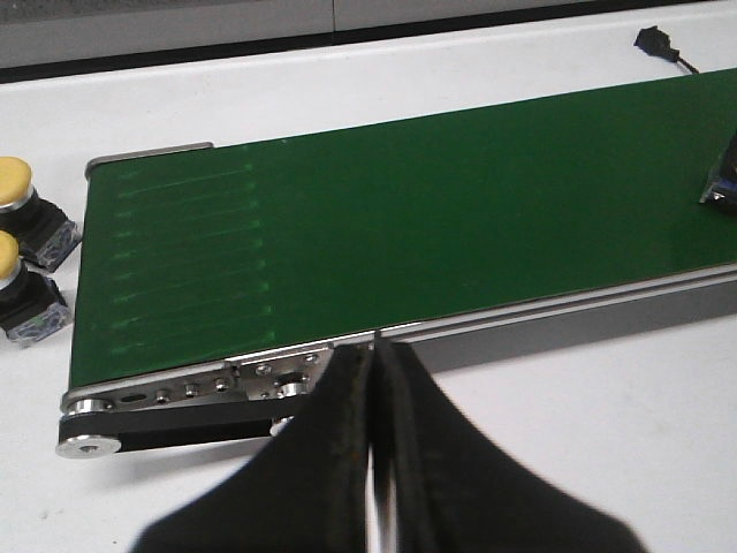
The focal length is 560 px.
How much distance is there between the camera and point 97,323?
29.2 centimetres

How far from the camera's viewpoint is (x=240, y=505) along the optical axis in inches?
2.40

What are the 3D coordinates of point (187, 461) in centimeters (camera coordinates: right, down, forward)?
(-10.3, 11.9, 32.2)

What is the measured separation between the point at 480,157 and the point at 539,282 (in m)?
0.095

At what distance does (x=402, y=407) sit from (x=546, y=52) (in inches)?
20.30

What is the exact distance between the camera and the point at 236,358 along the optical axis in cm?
28.0

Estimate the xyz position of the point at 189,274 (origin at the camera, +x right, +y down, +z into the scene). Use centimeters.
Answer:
(-9.8, 1.3, 30.9)

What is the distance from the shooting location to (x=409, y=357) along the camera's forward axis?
11.0 centimetres

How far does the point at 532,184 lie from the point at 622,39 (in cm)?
29.2

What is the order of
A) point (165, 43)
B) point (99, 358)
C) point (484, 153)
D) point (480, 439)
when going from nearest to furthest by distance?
point (480, 439)
point (99, 358)
point (484, 153)
point (165, 43)

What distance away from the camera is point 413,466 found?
7.1 centimetres

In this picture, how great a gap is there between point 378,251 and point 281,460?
0.247 metres

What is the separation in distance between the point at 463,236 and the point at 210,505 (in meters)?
0.272

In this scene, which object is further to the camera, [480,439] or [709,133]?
[709,133]

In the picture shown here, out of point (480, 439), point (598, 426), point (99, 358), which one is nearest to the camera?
point (480, 439)

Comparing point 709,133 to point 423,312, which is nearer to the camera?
point 423,312

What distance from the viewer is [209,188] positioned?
344 mm

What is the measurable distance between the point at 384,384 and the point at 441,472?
37 mm

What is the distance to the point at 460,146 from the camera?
14.29 inches

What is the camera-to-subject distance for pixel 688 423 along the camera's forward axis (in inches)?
13.07

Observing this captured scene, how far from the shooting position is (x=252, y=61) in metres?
0.524

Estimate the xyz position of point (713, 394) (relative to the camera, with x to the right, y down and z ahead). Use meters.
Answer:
(0.206, 0.086, 0.342)
